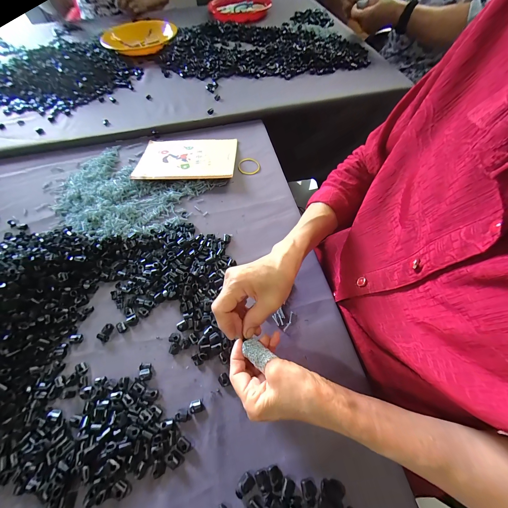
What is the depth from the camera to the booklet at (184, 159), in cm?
48.5
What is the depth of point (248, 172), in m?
0.475
